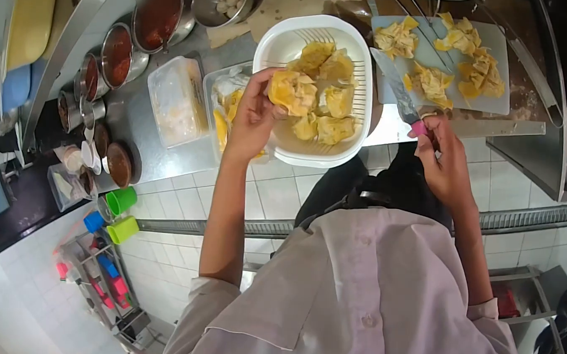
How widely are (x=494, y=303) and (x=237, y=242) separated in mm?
467

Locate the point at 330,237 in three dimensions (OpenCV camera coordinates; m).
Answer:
(0.056, 0.071, 0.294)

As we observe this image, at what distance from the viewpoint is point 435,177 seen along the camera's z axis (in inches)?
12.76

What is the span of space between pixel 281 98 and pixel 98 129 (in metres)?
1.097

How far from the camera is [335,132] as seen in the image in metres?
0.500

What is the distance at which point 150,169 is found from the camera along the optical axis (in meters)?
0.889

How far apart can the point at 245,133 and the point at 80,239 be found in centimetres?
398.9

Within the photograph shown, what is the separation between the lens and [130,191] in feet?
7.859

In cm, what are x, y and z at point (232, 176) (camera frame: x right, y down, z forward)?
(-8.1, -0.1, 40.9)

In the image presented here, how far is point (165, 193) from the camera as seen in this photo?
218.2cm

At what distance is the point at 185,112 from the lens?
2.067 feet

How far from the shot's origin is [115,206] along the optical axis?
2.102m

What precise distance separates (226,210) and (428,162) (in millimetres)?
321

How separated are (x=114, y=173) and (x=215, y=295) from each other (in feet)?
3.120

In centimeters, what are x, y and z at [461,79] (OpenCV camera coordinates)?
(33.5, -19.3, 37.8)

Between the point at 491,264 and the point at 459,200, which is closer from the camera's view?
the point at 459,200

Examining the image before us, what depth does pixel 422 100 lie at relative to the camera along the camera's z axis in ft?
1.466

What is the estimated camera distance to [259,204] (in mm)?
1754

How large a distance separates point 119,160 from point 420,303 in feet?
3.711
